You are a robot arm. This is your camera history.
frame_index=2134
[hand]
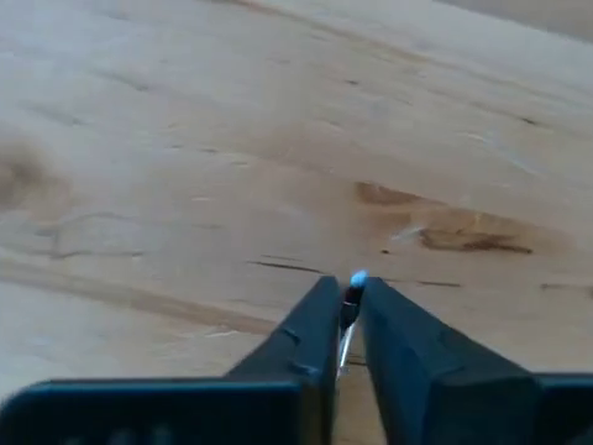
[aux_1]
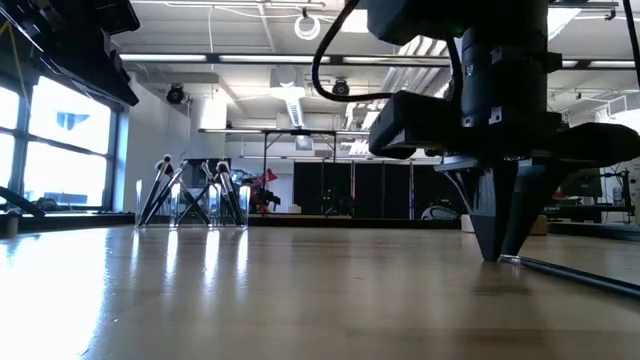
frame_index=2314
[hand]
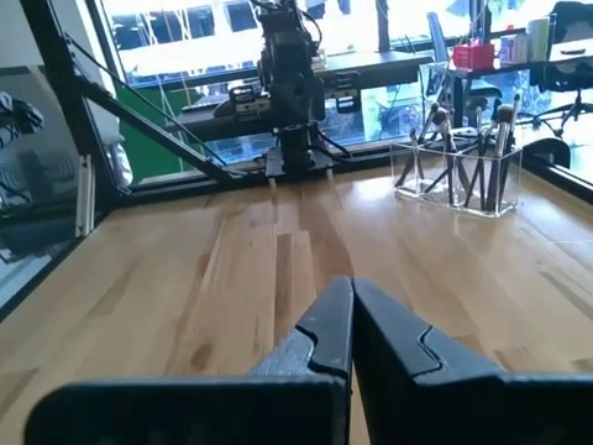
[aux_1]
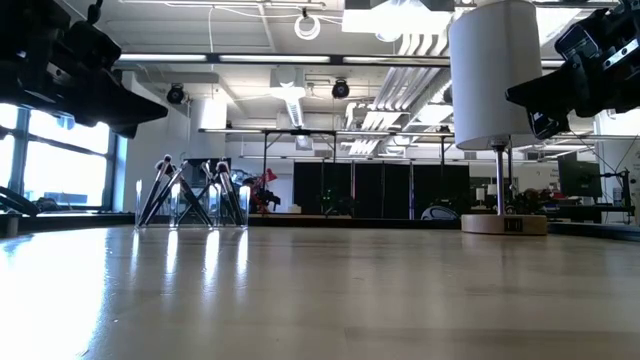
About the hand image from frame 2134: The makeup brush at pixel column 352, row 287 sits 3.7 inches from the camera.
